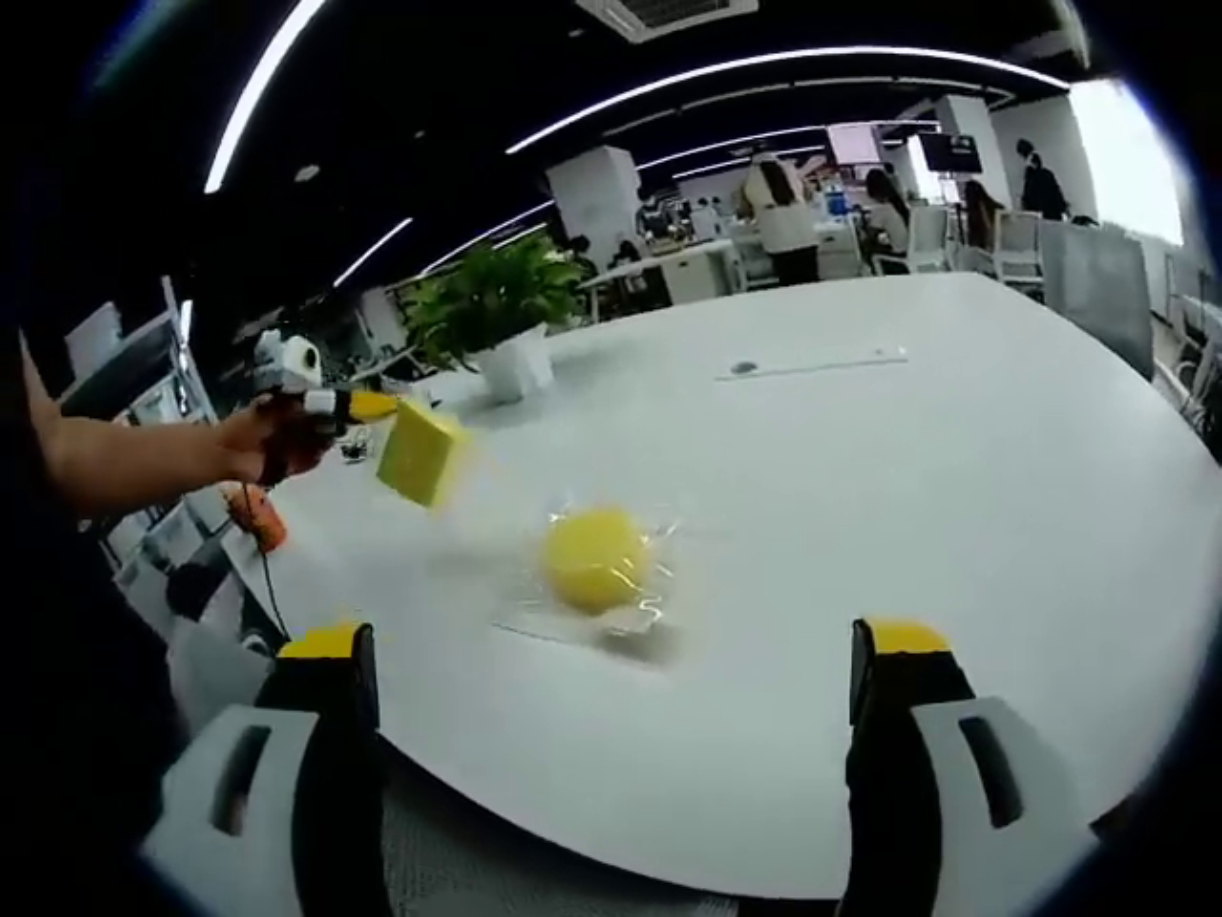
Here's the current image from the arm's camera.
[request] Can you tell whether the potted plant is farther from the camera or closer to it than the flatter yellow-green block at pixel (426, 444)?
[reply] farther
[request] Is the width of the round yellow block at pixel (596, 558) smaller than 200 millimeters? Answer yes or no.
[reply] yes
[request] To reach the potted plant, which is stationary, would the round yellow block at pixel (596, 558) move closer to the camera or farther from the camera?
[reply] farther
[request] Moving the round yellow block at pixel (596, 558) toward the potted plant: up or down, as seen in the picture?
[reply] up
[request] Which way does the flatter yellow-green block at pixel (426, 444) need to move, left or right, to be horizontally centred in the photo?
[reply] right
